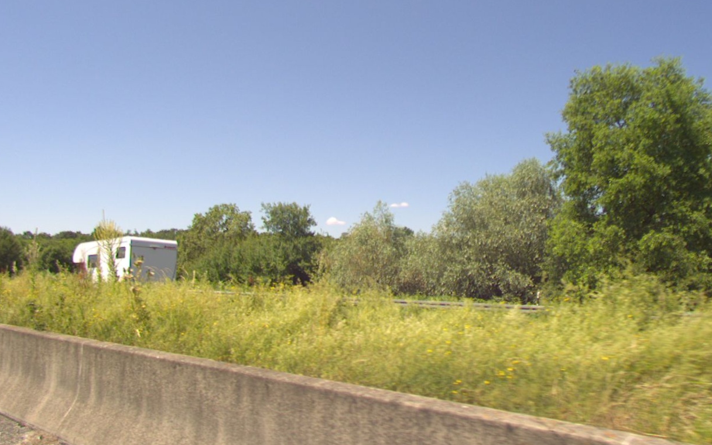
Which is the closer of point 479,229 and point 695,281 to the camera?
point 695,281

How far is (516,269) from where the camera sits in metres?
35.8

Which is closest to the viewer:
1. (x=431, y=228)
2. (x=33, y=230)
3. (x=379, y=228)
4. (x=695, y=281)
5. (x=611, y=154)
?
(x=33, y=230)

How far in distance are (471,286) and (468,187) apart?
6.76 meters

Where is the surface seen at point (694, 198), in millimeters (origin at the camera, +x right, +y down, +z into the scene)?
(14824, -1004, 25318)

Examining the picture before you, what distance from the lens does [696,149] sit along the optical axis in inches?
1077

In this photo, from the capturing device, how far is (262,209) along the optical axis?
55785 mm

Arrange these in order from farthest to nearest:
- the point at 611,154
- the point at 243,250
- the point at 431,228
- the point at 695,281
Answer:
the point at 243,250, the point at 431,228, the point at 611,154, the point at 695,281

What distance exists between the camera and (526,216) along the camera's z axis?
115 feet

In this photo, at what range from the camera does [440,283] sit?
112 feet

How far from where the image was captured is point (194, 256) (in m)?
25.1

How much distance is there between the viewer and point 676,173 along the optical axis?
84.4 ft

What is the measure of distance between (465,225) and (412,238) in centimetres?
346

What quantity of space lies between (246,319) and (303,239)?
160 feet

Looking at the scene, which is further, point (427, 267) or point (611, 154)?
point (427, 267)

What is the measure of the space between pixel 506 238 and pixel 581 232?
6.40 meters

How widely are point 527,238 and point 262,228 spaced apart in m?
28.4

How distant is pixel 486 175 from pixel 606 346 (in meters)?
36.4

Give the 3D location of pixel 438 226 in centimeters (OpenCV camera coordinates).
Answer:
(505, 30, 3560)

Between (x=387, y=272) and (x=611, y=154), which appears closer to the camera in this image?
(x=611, y=154)

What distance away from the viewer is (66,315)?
7707 mm

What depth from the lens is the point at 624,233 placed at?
84.2 feet

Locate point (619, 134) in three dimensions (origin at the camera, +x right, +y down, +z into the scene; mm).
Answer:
(12259, -3945, 27202)
